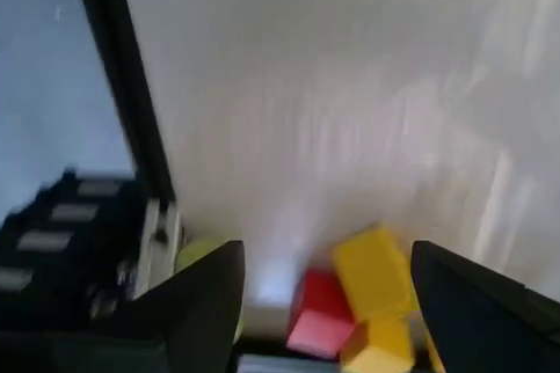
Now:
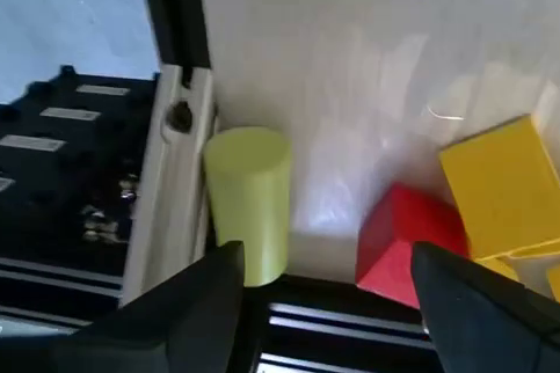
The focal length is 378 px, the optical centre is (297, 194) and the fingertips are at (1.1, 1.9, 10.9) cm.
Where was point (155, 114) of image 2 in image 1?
[144, 236]
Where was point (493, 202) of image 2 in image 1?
[364, 280]
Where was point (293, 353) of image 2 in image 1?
out of view
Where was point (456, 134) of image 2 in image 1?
[341, 234]
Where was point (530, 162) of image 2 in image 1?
[383, 253]
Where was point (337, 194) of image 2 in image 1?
[270, 278]
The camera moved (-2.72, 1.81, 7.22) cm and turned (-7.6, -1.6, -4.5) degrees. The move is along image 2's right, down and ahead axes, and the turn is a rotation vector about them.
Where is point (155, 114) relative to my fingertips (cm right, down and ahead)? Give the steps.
Same point in image 1: (144, 236)
Lens distortion: small
Without the rotation = (144, 236) rotated by (7.6, 1.6, 4.5) degrees = (156, 174)
Shift in y = 174 − 114 = 60 px
Pixels from centre = 174 − 194 = -20 px
Depth = (focal length × move down − pixels from centre × move ahead) / shift = (378 × 1.81 − (-20) × 7.22) / 60 = (684.18 − (-144.4)) / 60 = 828.58 / 60 = 13.8 cm
Right of the camera = (x − centre x) × depth / focal length = (155 − 297) × 13.8 / 378 = -5.2 cm
Down from the camera = (y − centre y) × depth / focal length = (114 − 194) × 13.8 / 378 = -2.9 cm
Offset = (right, down, depth) − fingertips = (-5.2, -2.9, 13.8) − (1.1, 1.9, 10.9) = (-6.3, -4.8, 2.9) cm
Would the fingertips close on that exact spot? no
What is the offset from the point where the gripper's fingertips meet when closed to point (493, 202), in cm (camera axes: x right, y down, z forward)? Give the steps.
Same point in image 1: (364, 280)
Lens distortion: small
Without the rotation = (364, 280) rotated by (7.6, 1.6, 4.5) degrees = (368, 234)
Shift in x = 368 − 493 = -125 px
Pixels from centre = 368 − 297 = 71 px
Depth = (focal length × move right − pixels from centre × move ahead) / shift = (378 × (-2.72) − 71 × 7.22) / (-125) = (-1028.16 − 512.62) / (-125) = -1540.78 / (-125) = 12.3 cm
Right of the camera = (x − centre x) × depth / focal length = (493 − 297) × 12.3 / 378 = 6.4 cm
Down from the camera = (y − centre y) × depth / focal length = (202 − 194) × 12.3 / 378 = 0.3 cm
Offset = (right, down, depth) − fingertips = (6.4, 0.3, 12.3) − (1.1, 1.9, 10.9) = (5.3, -1.6, 1.4) cm
Would the fingertips close on that exact spot? no
